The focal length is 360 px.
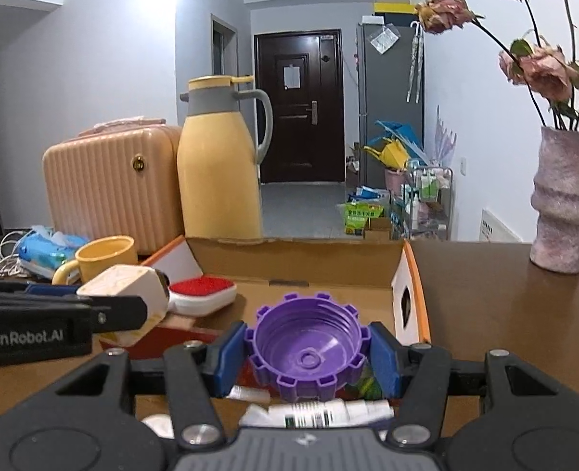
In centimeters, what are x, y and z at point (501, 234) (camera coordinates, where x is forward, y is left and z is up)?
(119.8, -80.7, 0.9)

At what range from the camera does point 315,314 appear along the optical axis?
0.499ft

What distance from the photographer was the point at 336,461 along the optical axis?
4.8 cm

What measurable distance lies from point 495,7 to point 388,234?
1.475 meters

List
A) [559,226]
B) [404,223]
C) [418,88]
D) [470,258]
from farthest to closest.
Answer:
[418,88]
[404,223]
[470,258]
[559,226]

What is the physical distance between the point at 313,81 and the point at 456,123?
9.863ft

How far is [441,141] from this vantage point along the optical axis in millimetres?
2213

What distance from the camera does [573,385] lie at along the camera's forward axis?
0.253 metres

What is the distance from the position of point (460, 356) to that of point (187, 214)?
0.471 metres

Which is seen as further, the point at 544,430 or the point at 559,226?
the point at 559,226

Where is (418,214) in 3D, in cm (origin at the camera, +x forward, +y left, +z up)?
(207.4, -78.1, 13.3)

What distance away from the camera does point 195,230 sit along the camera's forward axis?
60.0 cm

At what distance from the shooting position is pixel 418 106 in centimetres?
278.4

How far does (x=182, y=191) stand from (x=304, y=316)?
0.492m

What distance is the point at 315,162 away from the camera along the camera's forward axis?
188.09 inches

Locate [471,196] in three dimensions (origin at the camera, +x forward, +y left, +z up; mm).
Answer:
(1641, -915, 204)

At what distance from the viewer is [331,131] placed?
4.597 m

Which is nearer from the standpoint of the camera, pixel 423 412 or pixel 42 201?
pixel 423 412

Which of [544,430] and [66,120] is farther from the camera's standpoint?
[66,120]

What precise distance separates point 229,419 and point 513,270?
0.496 metres

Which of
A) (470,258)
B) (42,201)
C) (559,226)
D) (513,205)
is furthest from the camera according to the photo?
(42,201)

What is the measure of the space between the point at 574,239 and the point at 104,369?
0.645m

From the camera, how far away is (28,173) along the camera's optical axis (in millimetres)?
3139
